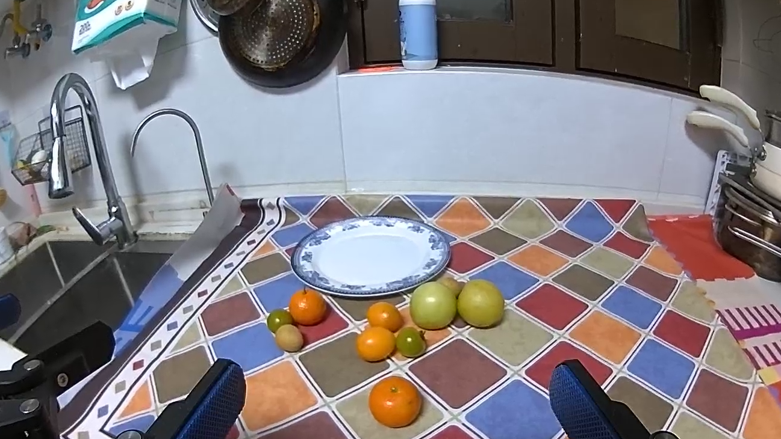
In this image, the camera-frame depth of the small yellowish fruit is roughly 353 mm.
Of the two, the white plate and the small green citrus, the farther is the white plate.
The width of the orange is 41 mm.
